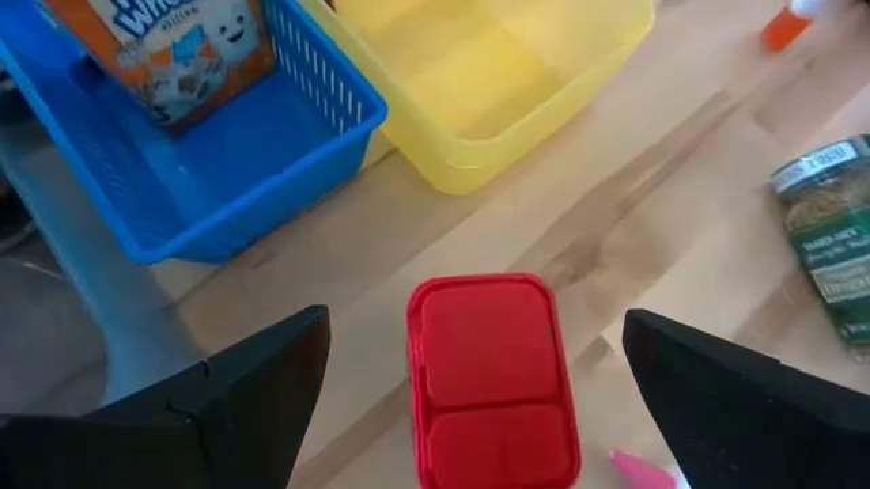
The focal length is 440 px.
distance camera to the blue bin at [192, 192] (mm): 222
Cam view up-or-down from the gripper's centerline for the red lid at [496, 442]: down
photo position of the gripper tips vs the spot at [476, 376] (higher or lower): higher
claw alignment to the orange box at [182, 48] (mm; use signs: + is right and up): [-126, +74]
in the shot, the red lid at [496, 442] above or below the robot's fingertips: below
